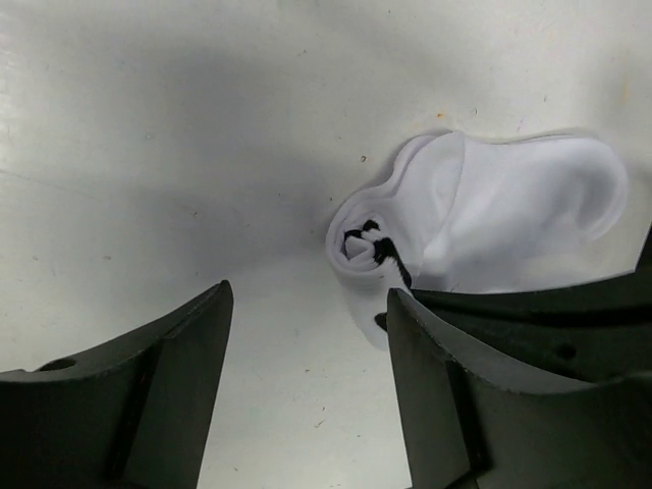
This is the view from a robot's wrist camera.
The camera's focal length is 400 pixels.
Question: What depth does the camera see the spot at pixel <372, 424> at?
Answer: Around 29.7 centimetres

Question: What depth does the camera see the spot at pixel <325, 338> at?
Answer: Around 22.6 centimetres

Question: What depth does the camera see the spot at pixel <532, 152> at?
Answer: Around 22.8 centimetres

